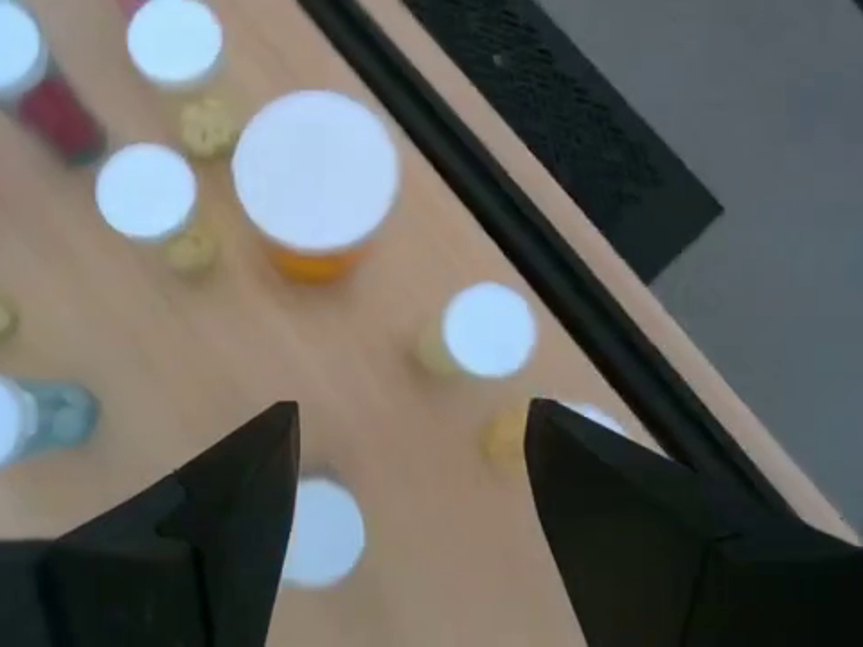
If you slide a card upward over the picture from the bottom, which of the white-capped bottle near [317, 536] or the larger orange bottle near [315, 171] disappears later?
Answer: The larger orange bottle.
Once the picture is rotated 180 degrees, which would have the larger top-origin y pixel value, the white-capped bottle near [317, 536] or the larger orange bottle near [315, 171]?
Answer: The larger orange bottle.
